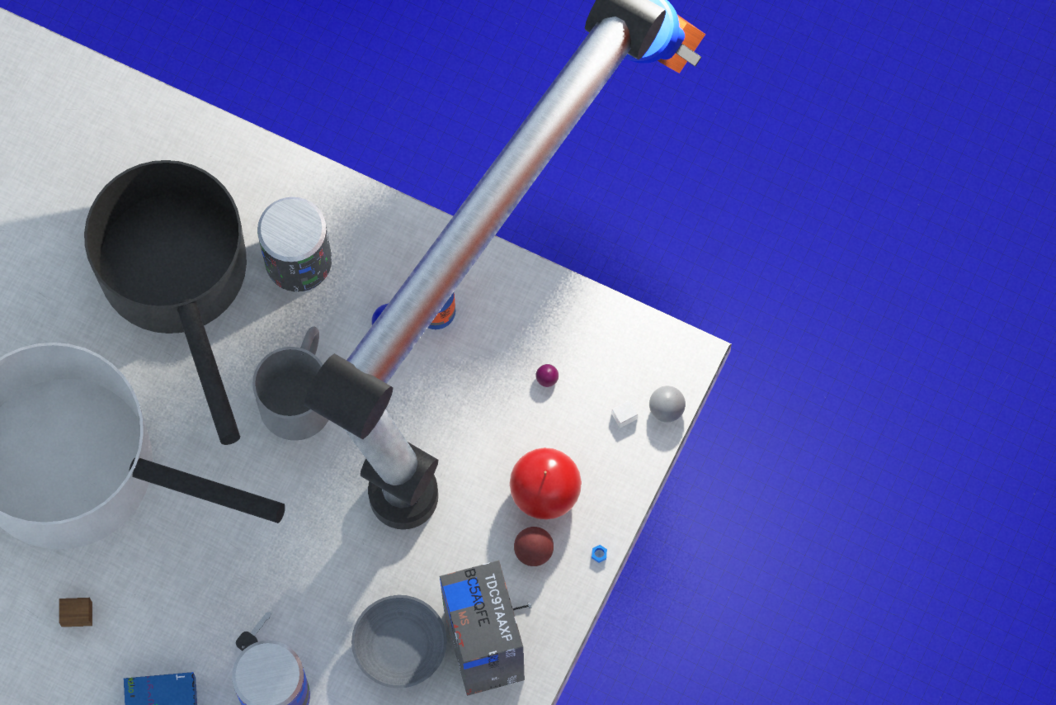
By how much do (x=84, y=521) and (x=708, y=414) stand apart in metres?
1.223

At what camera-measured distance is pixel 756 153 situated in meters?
4.702

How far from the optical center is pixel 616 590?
14.821ft

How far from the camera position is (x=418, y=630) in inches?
143.83

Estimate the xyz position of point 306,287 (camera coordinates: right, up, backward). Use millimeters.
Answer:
(-243, 71, -3760)

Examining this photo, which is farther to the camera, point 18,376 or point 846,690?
point 846,690

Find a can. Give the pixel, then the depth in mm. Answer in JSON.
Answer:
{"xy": [270, 675], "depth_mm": 3532}

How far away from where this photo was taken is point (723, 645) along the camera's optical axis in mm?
4494

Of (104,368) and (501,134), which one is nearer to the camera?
(104,368)

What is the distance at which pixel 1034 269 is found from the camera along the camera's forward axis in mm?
4648

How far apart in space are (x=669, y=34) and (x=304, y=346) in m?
0.526

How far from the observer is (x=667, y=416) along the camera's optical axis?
3696 mm

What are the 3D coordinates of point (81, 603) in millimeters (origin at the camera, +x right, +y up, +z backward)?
(-475, -267, -3644)

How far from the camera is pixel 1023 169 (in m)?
4.692

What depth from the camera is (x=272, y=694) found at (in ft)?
11.567

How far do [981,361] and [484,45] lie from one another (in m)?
0.813

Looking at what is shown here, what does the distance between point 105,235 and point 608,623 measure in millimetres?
1039
